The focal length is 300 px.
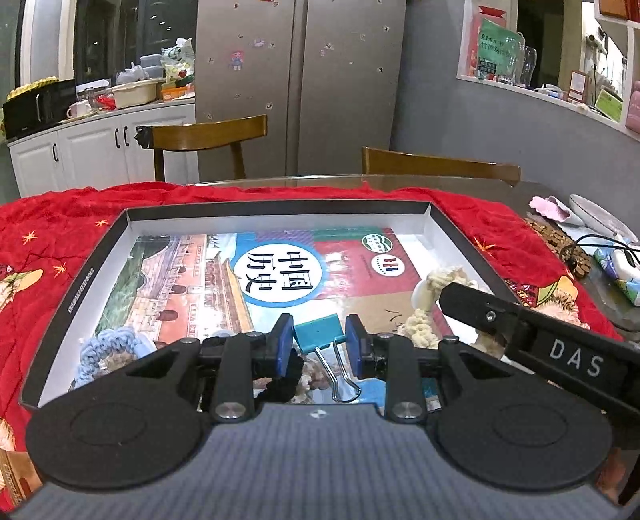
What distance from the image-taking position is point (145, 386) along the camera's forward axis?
0.200 ft

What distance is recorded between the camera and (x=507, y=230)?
34.5 cm

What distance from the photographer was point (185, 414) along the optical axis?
5.4 centimetres

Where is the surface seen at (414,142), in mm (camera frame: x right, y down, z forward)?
(458, -529, 1338)

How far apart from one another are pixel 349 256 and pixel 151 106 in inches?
62.76

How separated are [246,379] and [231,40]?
51.39 inches

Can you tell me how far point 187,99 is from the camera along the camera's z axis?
135.1 centimetres

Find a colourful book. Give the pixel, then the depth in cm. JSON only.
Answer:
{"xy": [280, 276], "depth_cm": 24.6}

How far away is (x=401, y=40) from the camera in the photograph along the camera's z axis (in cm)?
113.4

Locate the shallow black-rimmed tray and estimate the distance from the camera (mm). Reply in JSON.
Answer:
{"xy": [276, 208], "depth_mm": 288}

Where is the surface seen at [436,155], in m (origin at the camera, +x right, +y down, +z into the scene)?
(0.516, -0.430, 1.217)

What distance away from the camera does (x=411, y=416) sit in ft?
0.189

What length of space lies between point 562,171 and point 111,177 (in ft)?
6.881

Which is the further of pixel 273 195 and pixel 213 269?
pixel 273 195

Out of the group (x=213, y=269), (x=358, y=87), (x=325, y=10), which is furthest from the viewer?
(x=358, y=87)

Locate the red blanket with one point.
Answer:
(48,224)

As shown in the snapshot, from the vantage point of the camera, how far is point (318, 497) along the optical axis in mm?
37

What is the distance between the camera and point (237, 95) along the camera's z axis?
3.632 ft

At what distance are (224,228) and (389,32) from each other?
135.6cm

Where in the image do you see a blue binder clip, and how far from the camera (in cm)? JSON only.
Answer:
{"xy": [318, 332], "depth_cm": 13.9}

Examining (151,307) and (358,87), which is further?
(358,87)
